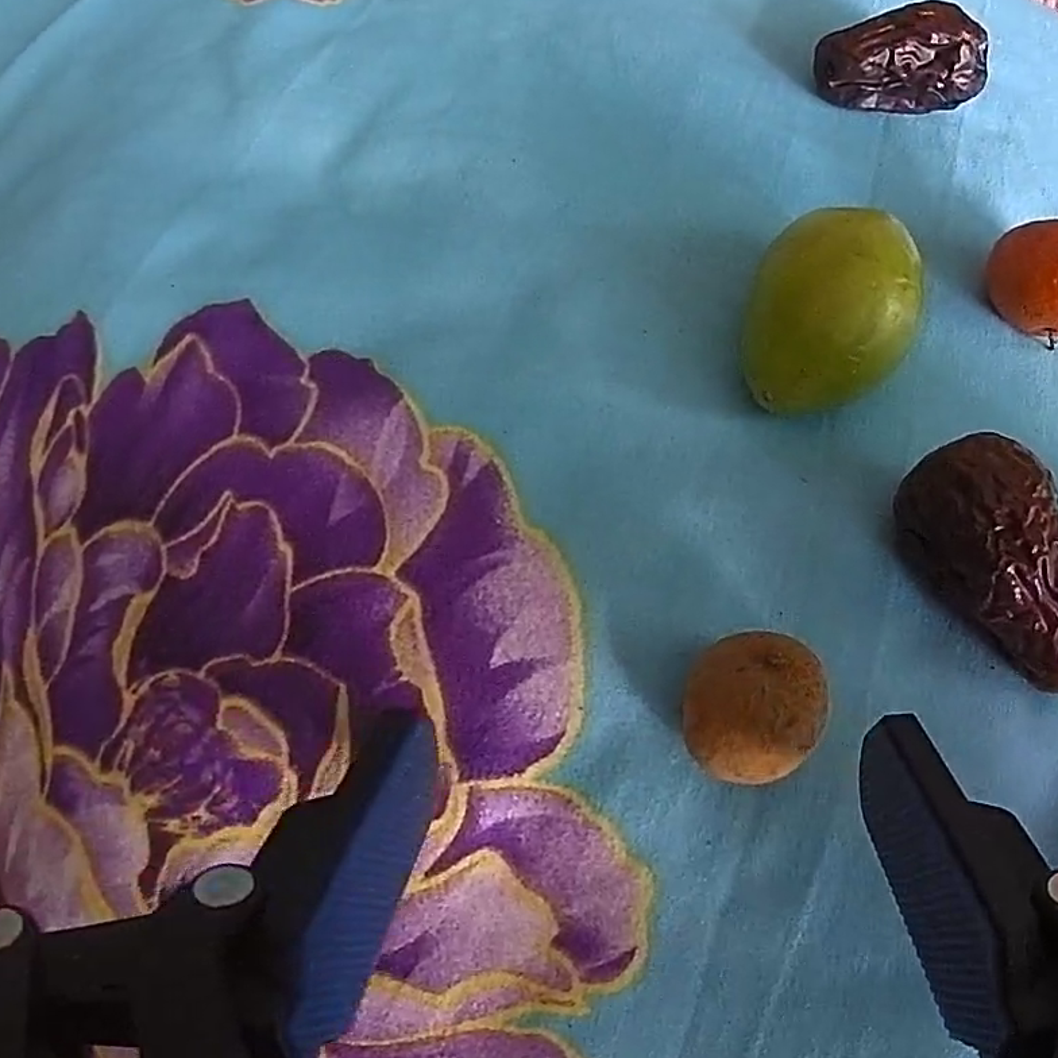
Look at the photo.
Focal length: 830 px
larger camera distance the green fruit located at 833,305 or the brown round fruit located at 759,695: green fruit
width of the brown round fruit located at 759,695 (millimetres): 24
